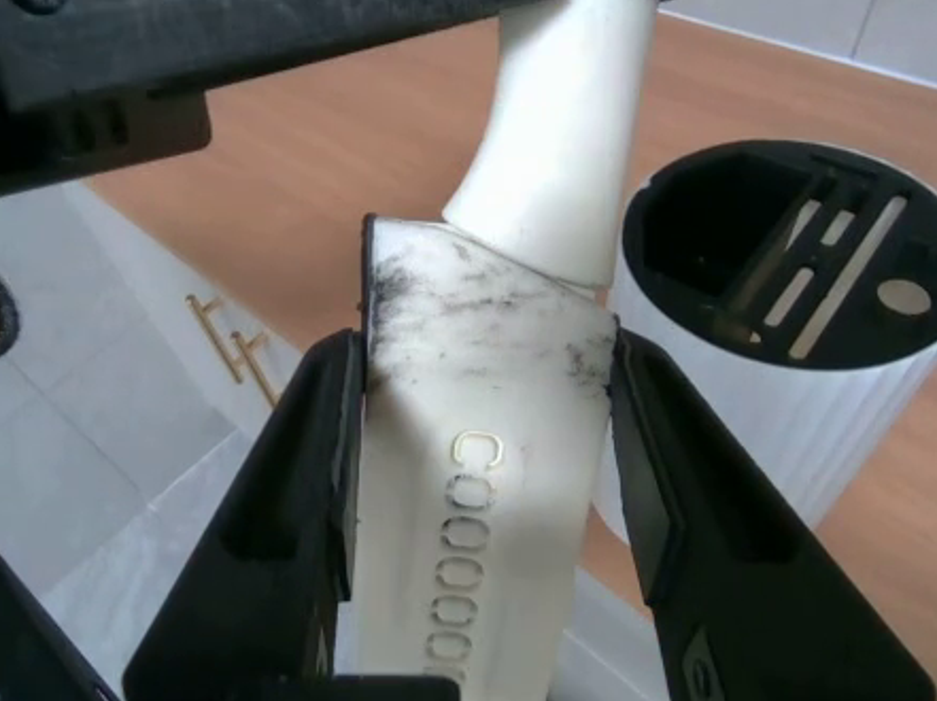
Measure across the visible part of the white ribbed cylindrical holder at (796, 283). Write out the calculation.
Real size: about 14.5 cm
Edge pixels: (677, 164), (910, 397)
Size in the image = sqrt((910 - 677)^2 + (397 - 164)^2) = 330 px
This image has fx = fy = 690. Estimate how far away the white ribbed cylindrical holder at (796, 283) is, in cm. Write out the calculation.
Distance from the camera = focal length * real size / size in the image = 690 * 14.5 / 330 = 30.3 cm
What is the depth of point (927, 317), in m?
0.270
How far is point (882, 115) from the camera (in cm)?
65.9
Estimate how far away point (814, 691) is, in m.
0.066
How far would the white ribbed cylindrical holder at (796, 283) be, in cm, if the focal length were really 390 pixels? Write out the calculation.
Distance from the camera = focal length * real size / size in the image = 390 * 14.5 / 330 = 17.1 cm
